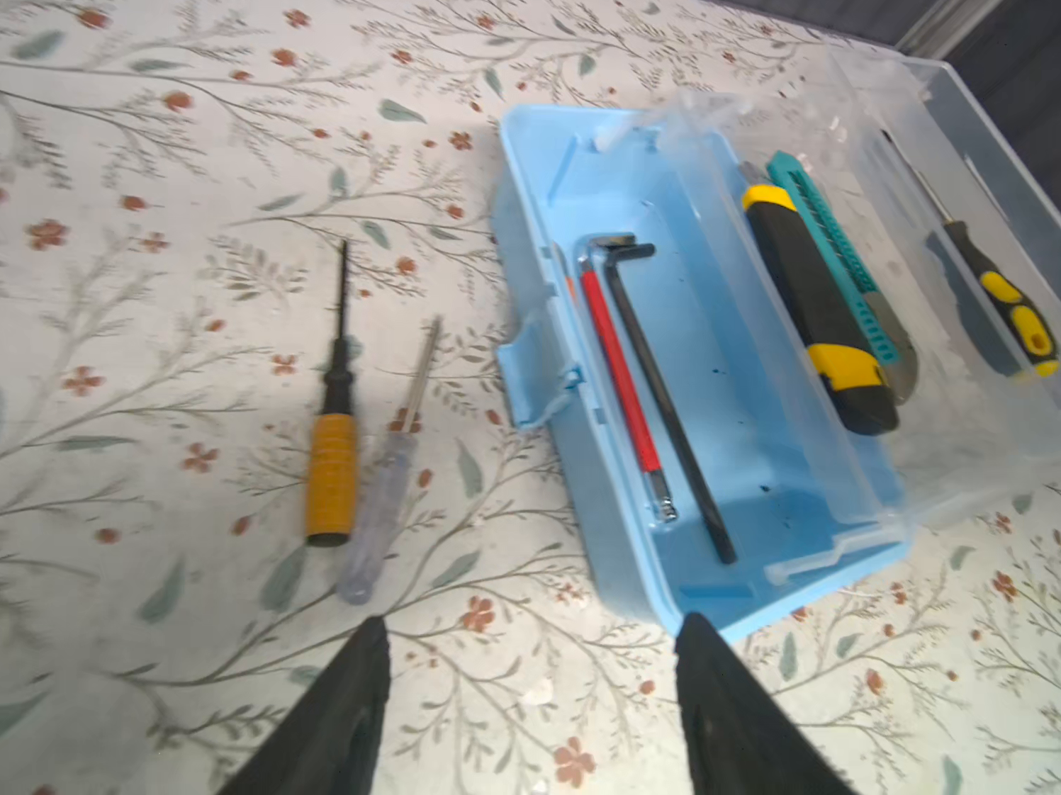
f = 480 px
[request] Working right-to-left across the frame, which of the black-yellow screwdriver at [1006, 297] and the orange-handled screwdriver at [331, 475] gets handled last, the black-yellow screwdriver at [1006, 297] or the orange-handled screwdriver at [331, 475]?
Options: the orange-handled screwdriver | the black-yellow screwdriver
[reply] the orange-handled screwdriver
[request] Pulling the black-yellow screwdriver at [1006, 297] toward the side edge of the photo it's farthest from: right or left?
Options: left | right
[reply] left
